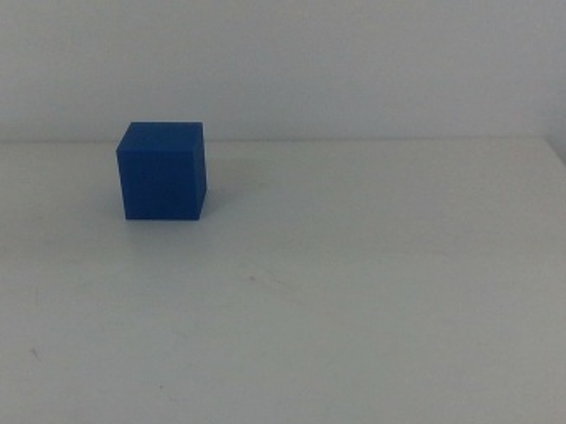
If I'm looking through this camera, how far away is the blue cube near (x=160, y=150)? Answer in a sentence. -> Seen from the camera, the blue cube near (x=160, y=150) lies at a depth of 48.7 cm.
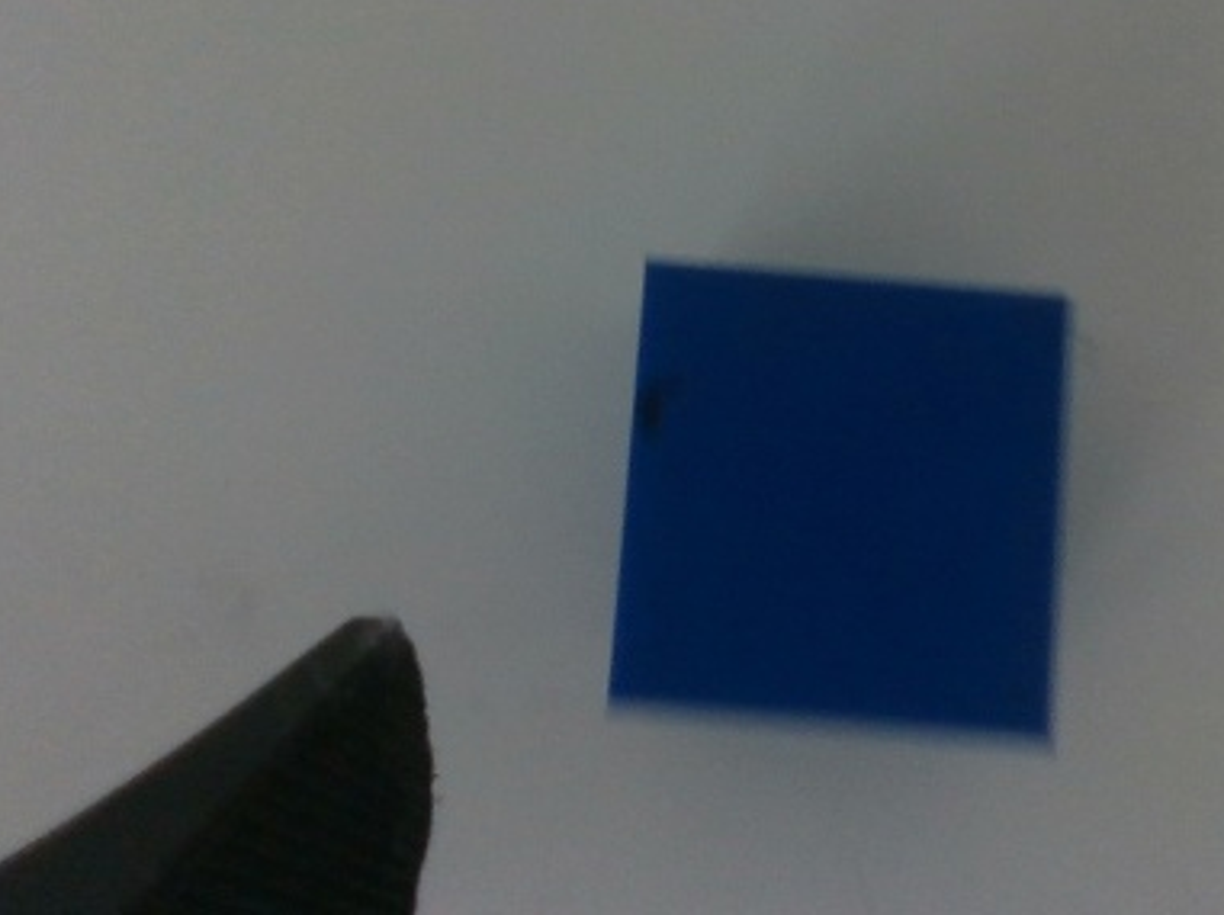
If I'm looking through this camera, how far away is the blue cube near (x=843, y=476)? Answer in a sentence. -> Seen from the camera, the blue cube near (x=843, y=476) lies at a depth of 16.5 cm.
